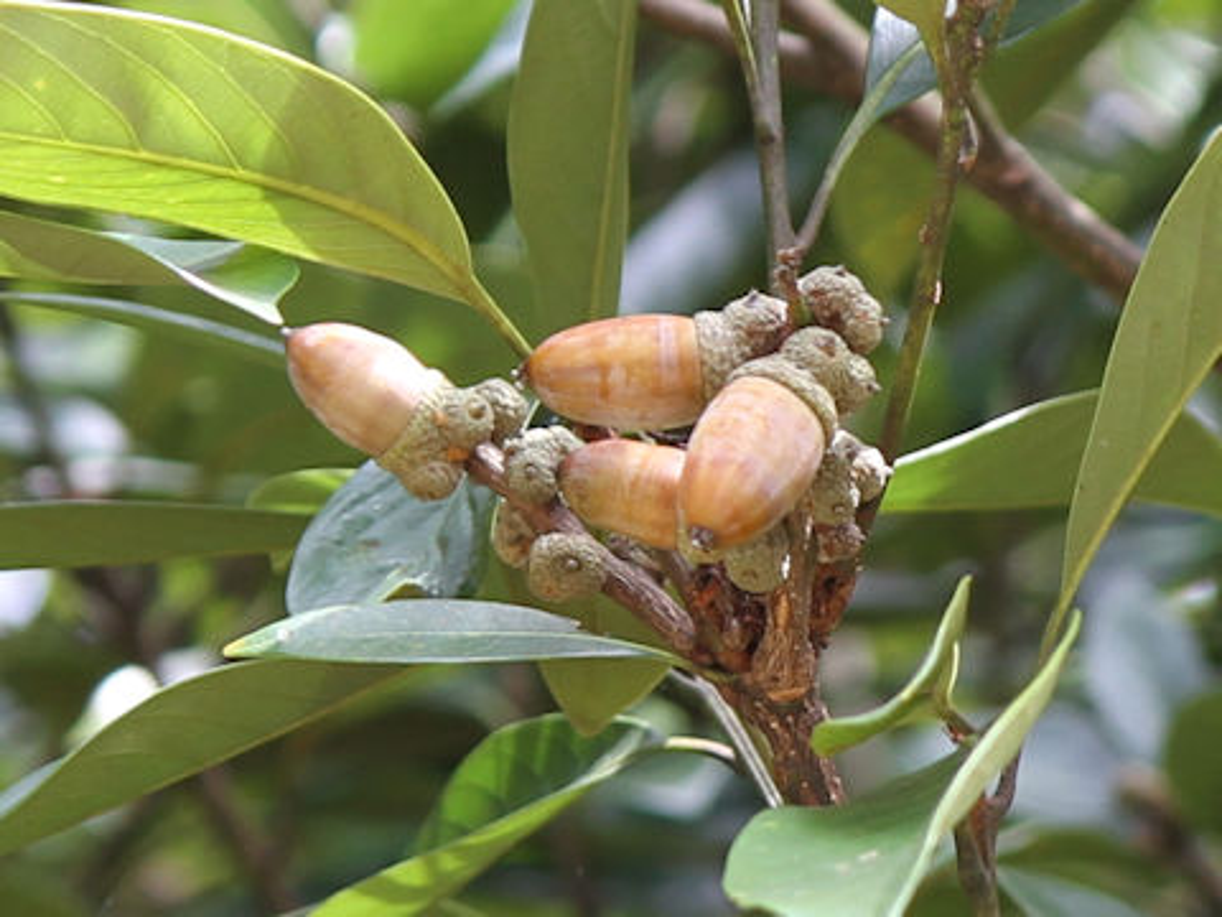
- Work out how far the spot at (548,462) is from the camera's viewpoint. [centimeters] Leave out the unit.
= 30.7
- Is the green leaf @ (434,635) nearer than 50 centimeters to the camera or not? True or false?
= true
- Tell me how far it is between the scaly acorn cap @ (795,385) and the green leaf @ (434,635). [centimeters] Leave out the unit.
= 4.6
